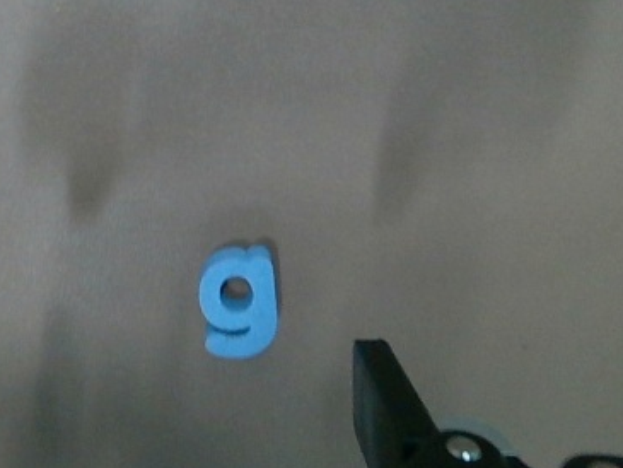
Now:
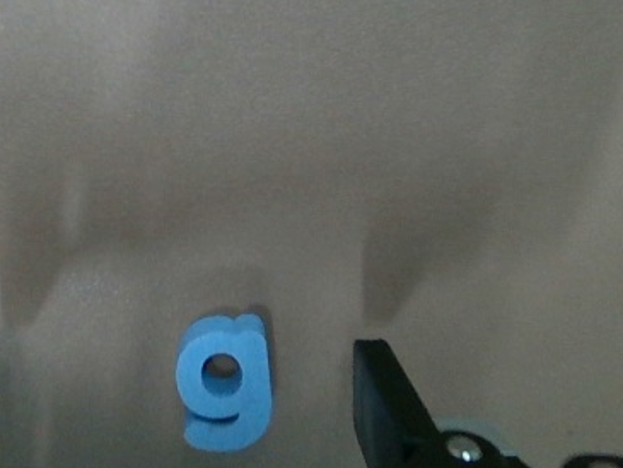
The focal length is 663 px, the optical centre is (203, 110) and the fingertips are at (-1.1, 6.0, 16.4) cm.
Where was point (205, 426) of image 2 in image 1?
[223, 337]
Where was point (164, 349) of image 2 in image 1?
[189, 273]
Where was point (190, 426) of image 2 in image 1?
[210, 337]
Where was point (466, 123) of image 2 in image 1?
[440, 89]
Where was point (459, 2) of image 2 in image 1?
out of view
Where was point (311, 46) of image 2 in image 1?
[310, 25]
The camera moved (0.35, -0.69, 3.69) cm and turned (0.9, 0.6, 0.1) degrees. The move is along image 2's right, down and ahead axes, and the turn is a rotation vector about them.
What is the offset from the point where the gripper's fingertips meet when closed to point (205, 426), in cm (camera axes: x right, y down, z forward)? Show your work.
Same point in image 1: (223, 337)
Lens distortion: small
With the camera's turn undone = (223, 337) rotated by (-0.9, -0.6, -0.1) degrees = (217, 349)
Shift in y = 349 - 426 = -77 px
Pixels from centre = 349 - 110 = 239 px
Depth = (focal length * move down - pixels from centre * move ahead) / shift = (663 * (-0.69) - 239 * 3.69) / (-77) = (-457.47 - 881.91) / (-77) = -1339.38 / (-77) = 17.4 cm
Right of the camera = (x - centre x) * depth / focal length = (205 - 203) * 17.4 / 663 = 0.1 cm
Down from the camera = (y - centre y) * depth / focal length = (426 - 110) * 17.4 / 663 = 8.3 cm
Offset = (right, down, depth) - fingertips = (0.1, 8.3, 17.4) - (-1.1, 6.0, 16.4) = (1.2, 2.3, 1.0) cm
Between the fingers? no
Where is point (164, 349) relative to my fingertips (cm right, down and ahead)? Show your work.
Same point in image 1: (189, 273)
Lens distortion: small
With the camera's turn undone = (189, 273) rotated by (-0.9, -0.6, -0.1) degrees = (182, 284)
Shift in y = 284 - 349 = -65 px
Pixels from centre = 284 - 110 = 174 px
Depth = (focal length * move down - pixels from centre * move ahead) / shift = (663 * (-0.69) - 174 * 3.69) / (-65) = (-457.47 - 642.06) / (-65) = -1099.53 / (-65) = 16.9 cm
Right of the camera = (x - centre x) * depth / focal length = (164 - 203) * 16.9 / 663 = -1.0 cm
Down from the camera = (y - centre y) * depth / focal length = (349 - 110) * 16.9 / 663 = 6.1 cm
Offset = (right, down, depth) - fingertips = (-1.0, 6.1, 16.9) - (-1.1, 6.0, 16.4) = (0.1, 0.1, 0.5) cm
Between the fingers? yes
